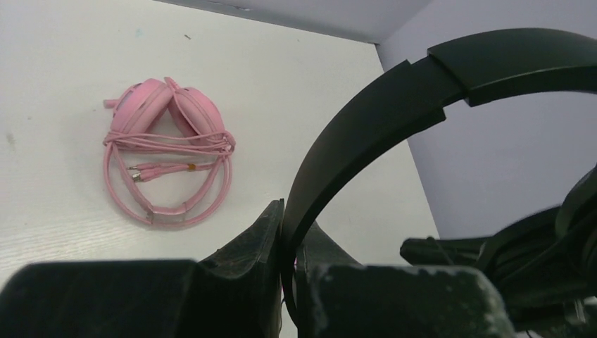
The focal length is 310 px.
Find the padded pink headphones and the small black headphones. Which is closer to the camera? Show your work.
Padded pink headphones: pixel (152, 96), depth: about 40.7 cm
Small black headphones: pixel (490, 66), depth: about 6.4 cm
Comparison: 6.4 < 40.7
Closer: small black headphones
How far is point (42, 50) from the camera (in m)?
0.44
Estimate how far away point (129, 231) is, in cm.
43.5
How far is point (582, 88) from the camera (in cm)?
6.5
